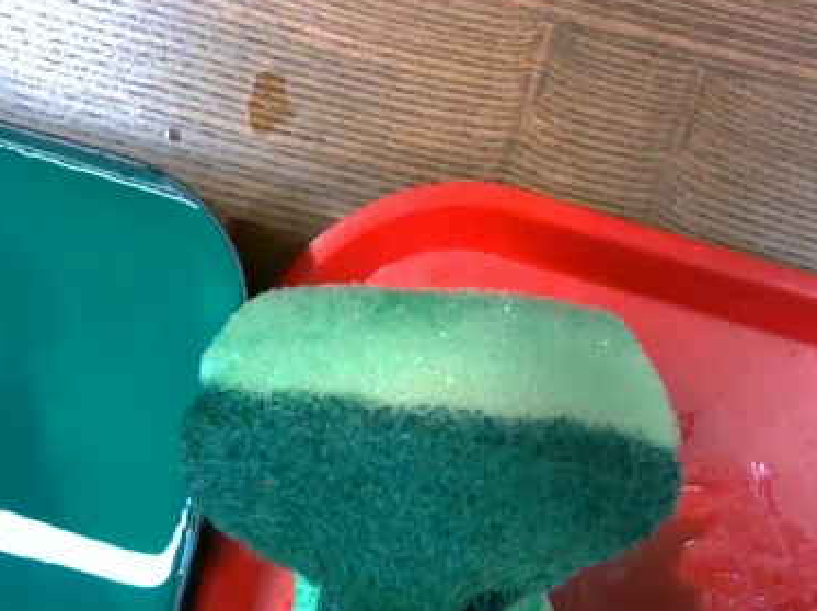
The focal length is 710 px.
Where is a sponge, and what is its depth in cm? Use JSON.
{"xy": [430, 436], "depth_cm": 7.2}
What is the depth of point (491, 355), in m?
0.075
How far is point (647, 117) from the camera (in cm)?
16.1
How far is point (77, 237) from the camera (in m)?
0.161
